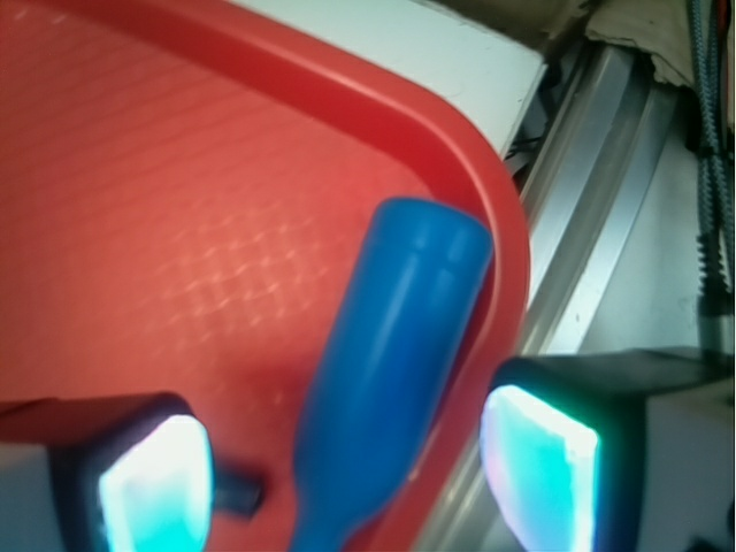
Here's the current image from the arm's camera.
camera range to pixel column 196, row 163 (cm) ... 12
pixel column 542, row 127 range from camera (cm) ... 12
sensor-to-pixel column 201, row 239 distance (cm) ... 12
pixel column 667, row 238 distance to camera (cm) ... 13
